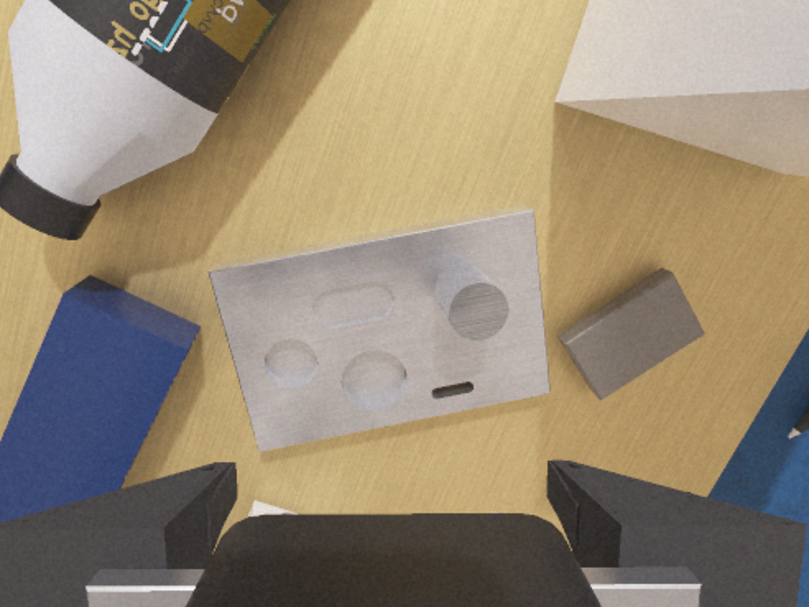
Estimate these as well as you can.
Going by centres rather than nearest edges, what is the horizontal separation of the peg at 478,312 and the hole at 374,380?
2.1 in

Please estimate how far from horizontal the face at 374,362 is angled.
0 degrees

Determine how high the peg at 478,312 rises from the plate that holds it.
1.2 in

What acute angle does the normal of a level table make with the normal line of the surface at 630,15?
90 degrees

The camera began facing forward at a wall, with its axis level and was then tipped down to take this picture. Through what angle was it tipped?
72 degrees

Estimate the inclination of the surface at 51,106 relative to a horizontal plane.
31 degrees

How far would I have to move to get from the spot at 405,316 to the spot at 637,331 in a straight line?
4.0 in

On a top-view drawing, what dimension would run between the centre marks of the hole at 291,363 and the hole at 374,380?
1.4 in

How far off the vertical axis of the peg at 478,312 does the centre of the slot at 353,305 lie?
1.7 in

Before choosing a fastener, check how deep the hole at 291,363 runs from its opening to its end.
0.3 in

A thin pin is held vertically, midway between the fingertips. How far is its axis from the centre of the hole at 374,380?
0.8 in

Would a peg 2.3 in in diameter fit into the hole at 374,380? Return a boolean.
False

